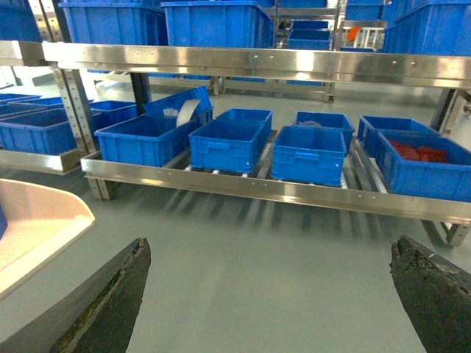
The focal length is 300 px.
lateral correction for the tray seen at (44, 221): left
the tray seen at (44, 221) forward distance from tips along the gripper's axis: 174mm
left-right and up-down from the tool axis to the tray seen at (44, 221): left: 225mm, down: 126mm
